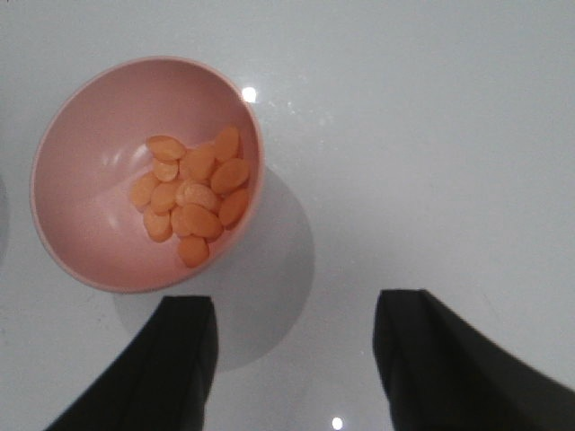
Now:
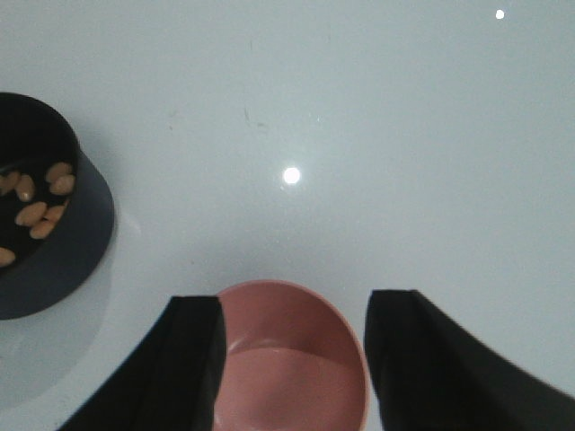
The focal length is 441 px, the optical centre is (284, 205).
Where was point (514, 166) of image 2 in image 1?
out of view
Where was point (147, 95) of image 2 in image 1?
out of view
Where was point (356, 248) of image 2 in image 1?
[260, 40]
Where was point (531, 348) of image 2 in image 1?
[477, 58]
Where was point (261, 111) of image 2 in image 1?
out of view
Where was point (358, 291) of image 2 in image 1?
[277, 81]
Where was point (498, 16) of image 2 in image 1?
out of view
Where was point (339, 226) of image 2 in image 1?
[235, 27]
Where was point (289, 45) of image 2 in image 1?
out of view
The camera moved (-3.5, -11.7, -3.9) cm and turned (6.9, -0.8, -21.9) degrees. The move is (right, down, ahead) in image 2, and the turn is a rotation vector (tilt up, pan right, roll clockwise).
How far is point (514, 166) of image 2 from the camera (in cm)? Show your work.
Match in image 1: out of view, so can't triangulate
Depth: about 41.0 cm
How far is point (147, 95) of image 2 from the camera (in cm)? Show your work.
Match in image 1: out of view, so can't triangulate
Depth: about 46.2 cm
